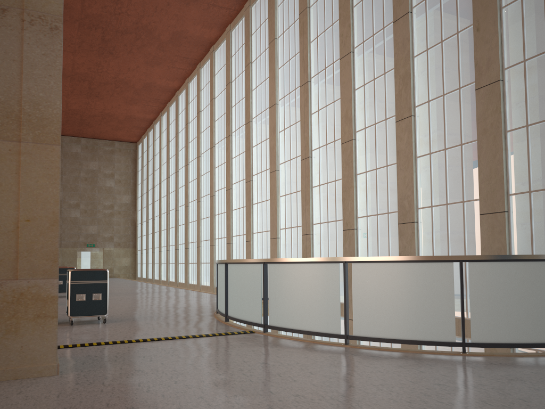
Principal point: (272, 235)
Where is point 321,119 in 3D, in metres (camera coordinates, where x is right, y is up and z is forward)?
(2.17, 5.10, 20.74)

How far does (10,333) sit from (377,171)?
13388 millimetres

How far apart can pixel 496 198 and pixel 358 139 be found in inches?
271

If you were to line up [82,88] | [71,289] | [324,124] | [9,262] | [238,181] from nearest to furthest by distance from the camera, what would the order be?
[9,262] → [71,289] → [324,124] → [238,181] → [82,88]

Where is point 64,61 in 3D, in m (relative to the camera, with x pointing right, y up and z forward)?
(-16.09, 13.42, 36.37)

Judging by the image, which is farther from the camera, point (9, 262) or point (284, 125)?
point (284, 125)

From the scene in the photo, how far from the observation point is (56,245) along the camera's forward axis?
23.7 feet

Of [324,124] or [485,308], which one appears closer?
[485,308]

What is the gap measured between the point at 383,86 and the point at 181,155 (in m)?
27.6

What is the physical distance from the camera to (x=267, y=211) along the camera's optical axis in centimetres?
2558

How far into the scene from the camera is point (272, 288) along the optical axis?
10969 millimetres

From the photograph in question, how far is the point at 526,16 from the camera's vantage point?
12.0 m

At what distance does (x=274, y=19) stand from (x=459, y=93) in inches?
559

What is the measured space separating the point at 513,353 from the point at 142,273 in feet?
171

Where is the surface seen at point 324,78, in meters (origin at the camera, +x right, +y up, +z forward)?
(2.27, 6.86, 20.60)

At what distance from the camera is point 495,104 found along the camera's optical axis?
12.6 metres

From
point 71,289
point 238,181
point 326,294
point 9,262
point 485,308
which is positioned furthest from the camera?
point 238,181

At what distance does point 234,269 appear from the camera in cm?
1266

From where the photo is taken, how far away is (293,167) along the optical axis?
23.0 metres

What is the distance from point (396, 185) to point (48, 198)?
1196 cm

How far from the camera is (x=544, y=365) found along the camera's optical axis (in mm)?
7514

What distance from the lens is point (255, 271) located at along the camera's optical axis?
11568mm

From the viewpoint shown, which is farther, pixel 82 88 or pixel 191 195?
pixel 82 88
